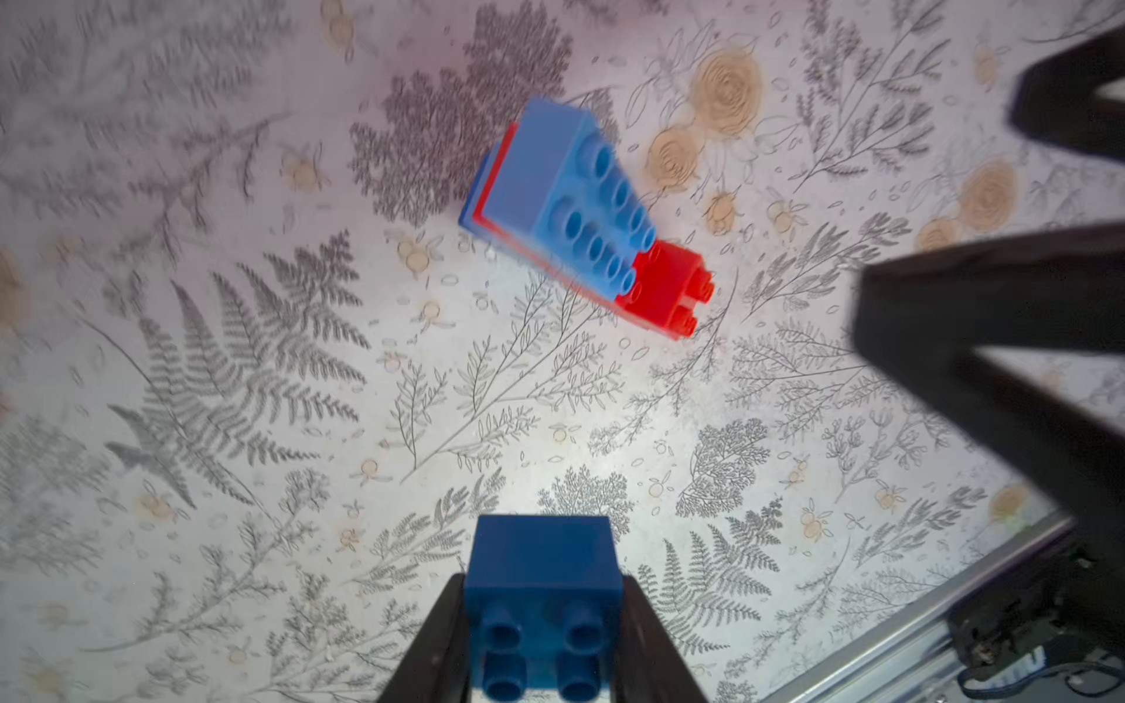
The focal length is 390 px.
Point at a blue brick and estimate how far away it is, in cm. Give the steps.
Location: (545, 577)
Edge pixels: (465, 607), (619, 610)
Span in pixels = √((619 - 465)² + (610 - 607)²) = 154 px
Real span ≈ 3.1 cm
Depth = focal length × real span / span in pixels = 390 × 3.1 / 154 = 7.9 cm
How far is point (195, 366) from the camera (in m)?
0.182
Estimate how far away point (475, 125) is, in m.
0.178
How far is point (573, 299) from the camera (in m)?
0.202
